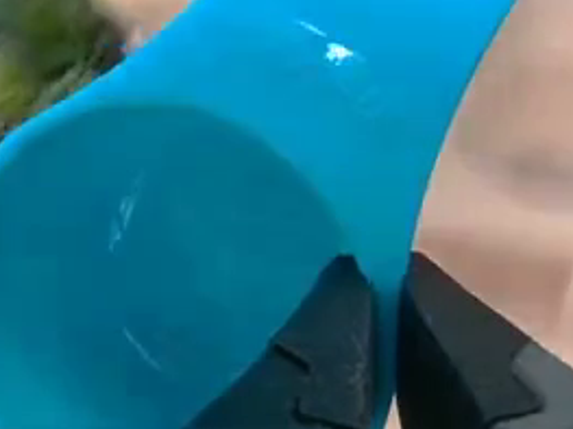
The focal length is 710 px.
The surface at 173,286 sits 13.2 cm from the camera.
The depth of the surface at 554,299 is 30.3 cm.
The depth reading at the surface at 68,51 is 42.1 cm.
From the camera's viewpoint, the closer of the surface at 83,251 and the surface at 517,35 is the surface at 83,251.
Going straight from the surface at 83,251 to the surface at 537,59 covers 26.2 cm.
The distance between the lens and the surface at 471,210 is 33.2 cm.
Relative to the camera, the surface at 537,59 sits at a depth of 32.5 cm.
